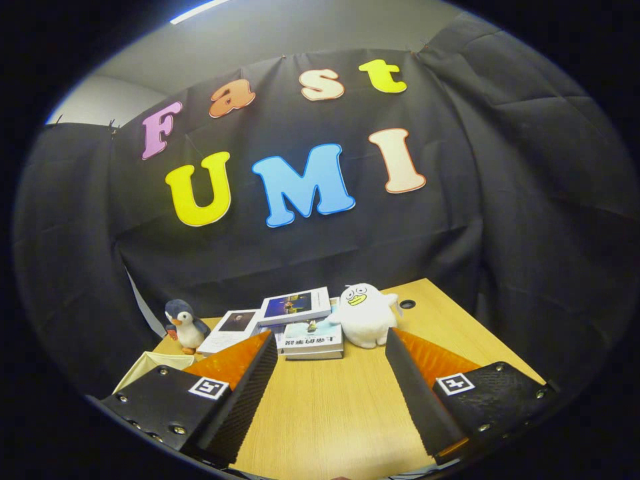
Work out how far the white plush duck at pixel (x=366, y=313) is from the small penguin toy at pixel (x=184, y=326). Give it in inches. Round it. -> I get 23 inches.
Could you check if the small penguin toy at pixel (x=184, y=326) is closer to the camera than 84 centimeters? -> yes
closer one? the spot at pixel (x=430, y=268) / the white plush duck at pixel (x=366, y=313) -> The white plush duck at pixel (x=366, y=313) is the nearer one.
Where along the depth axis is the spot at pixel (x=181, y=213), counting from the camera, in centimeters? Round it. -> Looks like 86 centimeters.
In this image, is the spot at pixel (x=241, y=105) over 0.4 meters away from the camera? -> yes
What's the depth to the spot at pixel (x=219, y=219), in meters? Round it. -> I'd estimate 0.87 meters.
